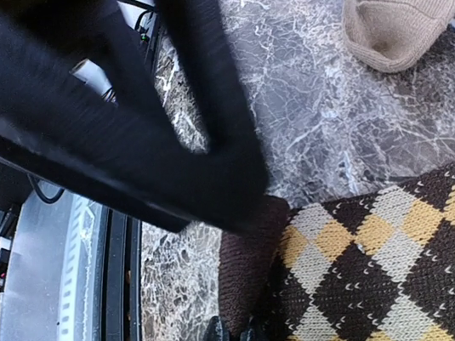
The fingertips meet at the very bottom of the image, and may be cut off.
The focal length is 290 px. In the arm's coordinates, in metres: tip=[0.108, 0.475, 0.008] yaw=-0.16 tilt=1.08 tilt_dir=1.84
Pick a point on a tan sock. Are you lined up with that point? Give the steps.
Tan sock: at (396, 16)
Where the gripper would land, going straight down: (249, 328)
Offset right in the image ~ 0.083 m
Offset up in the image ~ 0.091 m
Image right, in the arm's axes = (cos(yaw), sin(yaw)) = (cos(-0.16), sin(-0.16)) = (0.987, -0.159)
Image up, in the arm's axes = (-sin(yaw), cos(yaw)) = (0.159, 0.987)
Move = offset right * image right + offset up * image up = 0.083 * (0.987, -0.159) + 0.091 * (0.159, 0.987) = (0.096, 0.077) m
Goal = tip + move = (0.108, 0.475) + (0.096, 0.077) = (0.204, 0.552) m
Length of the move = sqrt(0.096**2 + 0.077**2) = 0.123 m
Lined up (within 0.02 m)? 0.123 >= 0.02, so no
